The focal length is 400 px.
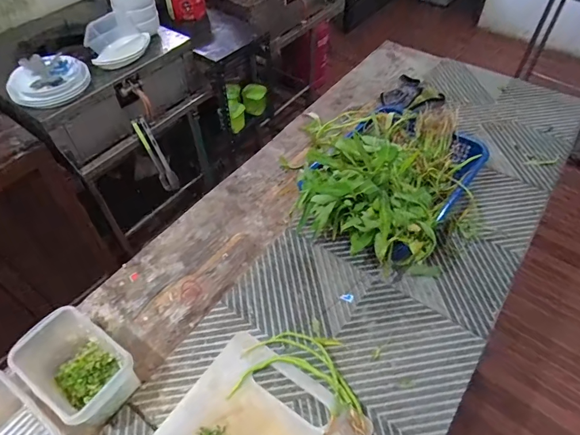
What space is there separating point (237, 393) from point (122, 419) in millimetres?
170

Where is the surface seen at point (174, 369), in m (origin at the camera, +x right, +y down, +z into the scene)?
(-0.181, 0.238, 0.634)

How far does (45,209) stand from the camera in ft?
4.23

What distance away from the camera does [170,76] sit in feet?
4.62

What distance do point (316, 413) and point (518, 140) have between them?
0.78 metres

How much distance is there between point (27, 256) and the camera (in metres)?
1.31

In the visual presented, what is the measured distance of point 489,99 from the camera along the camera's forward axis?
40.29 inches

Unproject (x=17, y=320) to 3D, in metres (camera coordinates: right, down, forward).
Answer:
(-0.919, 0.348, 1.362)

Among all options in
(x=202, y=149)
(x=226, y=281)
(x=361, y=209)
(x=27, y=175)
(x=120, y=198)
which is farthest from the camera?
(x=120, y=198)

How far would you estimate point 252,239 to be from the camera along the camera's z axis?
79.2 cm

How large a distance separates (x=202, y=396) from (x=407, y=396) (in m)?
0.30

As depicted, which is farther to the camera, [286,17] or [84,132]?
[286,17]

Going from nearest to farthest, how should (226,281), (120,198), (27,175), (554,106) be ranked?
(226,281), (554,106), (27,175), (120,198)

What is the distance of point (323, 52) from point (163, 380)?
82.12 inches

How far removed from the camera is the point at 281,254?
0.76 meters

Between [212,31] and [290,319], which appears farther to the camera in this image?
[212,31]

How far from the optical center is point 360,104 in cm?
101.3

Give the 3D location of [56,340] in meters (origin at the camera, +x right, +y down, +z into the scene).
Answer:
(-0.369, 0.195, 0.639)

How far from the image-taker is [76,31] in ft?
4.82

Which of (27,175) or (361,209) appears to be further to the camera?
(27,175)

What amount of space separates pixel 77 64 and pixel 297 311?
105.9 centimetres

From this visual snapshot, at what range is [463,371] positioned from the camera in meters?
0.62

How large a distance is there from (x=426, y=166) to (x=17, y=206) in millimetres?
1165
